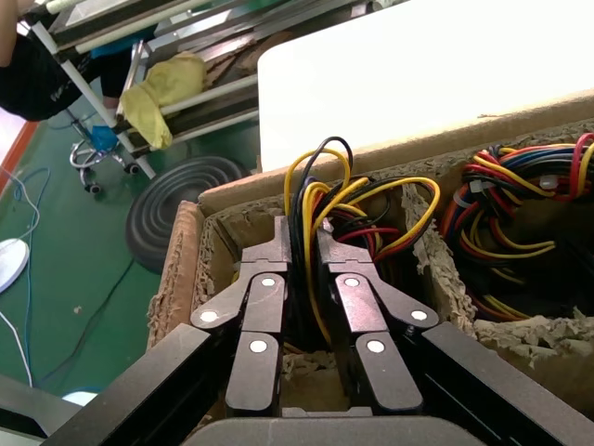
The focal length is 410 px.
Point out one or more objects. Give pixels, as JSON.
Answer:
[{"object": "power supply", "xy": [360, 200]}]

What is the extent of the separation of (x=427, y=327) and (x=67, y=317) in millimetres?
1853

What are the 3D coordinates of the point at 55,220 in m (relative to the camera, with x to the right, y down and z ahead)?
(-1.271, -0.012, 2.047)

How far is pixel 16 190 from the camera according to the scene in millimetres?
2335

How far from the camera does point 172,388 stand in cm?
8.2

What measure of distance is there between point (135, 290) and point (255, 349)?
65.98 inches

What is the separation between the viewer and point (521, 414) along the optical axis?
0.074m

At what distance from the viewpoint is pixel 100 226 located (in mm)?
1919

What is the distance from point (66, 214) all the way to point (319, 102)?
6.081ft

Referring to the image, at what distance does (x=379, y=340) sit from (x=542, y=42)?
73.1cm

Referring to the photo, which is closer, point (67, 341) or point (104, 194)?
point (67, 341)

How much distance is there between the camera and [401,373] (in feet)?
0.270

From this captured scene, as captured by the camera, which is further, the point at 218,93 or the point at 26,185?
the point at 26,185

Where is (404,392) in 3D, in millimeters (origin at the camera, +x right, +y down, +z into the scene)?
(20, 32, 78)

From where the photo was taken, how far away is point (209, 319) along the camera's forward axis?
99mm

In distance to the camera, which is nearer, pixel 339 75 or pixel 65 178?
pixel 339 75

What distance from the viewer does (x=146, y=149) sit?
146.2 cm

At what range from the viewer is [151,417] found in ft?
0.251
